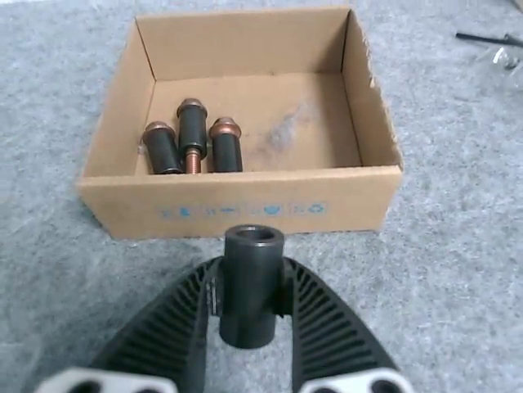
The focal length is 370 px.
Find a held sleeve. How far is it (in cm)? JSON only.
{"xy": [252, 286], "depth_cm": 11.7}
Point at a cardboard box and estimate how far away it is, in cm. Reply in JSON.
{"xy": [245, 205], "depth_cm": 18.3}
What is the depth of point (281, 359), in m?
0.169
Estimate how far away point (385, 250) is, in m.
0.200
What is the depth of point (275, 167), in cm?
23.6
